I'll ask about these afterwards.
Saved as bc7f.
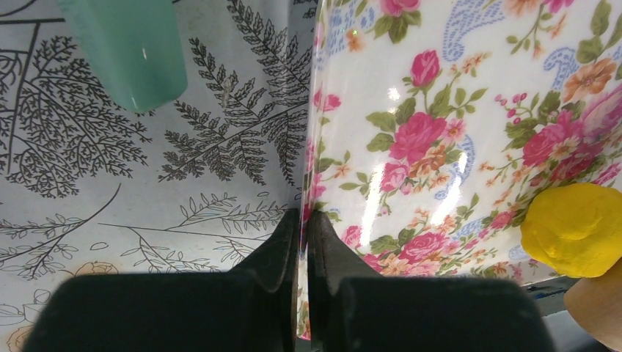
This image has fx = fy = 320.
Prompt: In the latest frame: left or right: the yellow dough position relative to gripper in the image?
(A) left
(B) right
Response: B

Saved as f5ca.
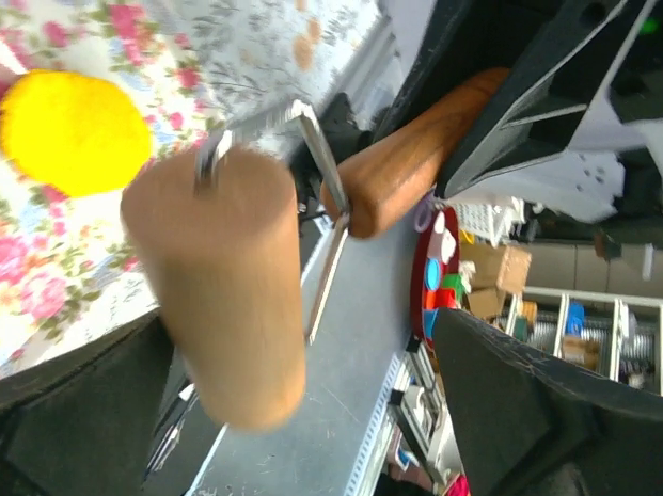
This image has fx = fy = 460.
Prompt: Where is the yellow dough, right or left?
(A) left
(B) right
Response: A

